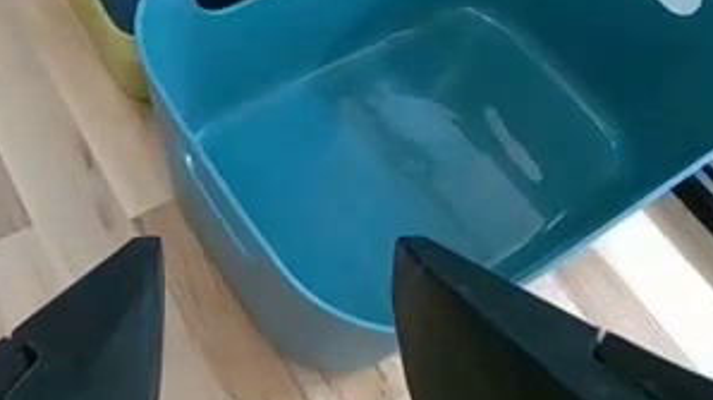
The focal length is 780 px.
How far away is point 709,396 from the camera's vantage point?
0.07 metres

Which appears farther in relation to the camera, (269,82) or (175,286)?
(269,82)

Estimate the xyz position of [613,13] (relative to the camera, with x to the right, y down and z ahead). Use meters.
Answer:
(0.138, -0.103, 0.446)

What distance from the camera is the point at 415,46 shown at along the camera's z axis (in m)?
0.47

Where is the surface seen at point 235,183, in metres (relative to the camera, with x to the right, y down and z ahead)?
(-0.064, -0.009, 0.406)

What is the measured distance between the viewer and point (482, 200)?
0.44m

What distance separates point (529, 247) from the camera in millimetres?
423

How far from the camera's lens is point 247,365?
1.205 ft

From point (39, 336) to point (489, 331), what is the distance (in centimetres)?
4.4

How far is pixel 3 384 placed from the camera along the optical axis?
0.06m

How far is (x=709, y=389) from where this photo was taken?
72 millimetres

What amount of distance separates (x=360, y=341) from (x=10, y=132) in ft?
0.76

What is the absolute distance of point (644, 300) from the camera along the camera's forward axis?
0.43m

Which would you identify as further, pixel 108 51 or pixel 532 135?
pixel 532 135

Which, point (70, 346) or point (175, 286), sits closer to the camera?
point (70, 346)

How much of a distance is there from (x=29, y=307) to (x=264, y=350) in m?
0.11

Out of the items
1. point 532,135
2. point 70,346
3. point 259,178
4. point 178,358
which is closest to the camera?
point 70,346

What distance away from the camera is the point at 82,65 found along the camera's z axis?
0.42 meters

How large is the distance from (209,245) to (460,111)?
177 mm

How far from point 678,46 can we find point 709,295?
5.14 inches

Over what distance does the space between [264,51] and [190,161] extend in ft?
0.42

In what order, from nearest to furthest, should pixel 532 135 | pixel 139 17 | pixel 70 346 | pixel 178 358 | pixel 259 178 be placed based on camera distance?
pixel 70 346 → pixel 139 17 → pixel 178 358 → pixel 259 178 → pixel 532 135

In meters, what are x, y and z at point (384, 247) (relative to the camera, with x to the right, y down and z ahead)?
(0.012, 0.024, 0.409)
